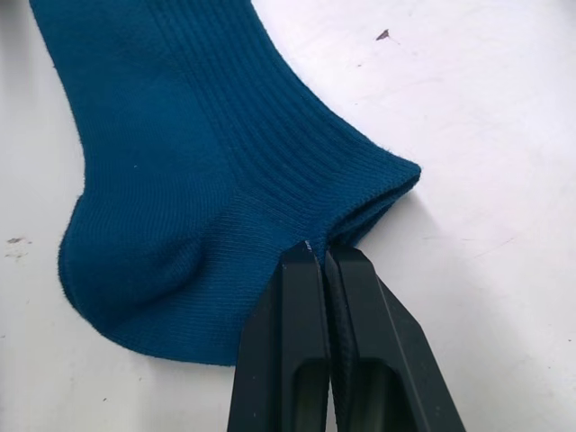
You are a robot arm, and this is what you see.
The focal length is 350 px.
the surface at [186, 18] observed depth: 140 mm
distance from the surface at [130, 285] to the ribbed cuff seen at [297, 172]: 58 mm
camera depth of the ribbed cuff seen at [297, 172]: 109 mm
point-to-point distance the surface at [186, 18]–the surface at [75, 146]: 67 mm
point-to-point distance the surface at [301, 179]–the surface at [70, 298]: 76 mm
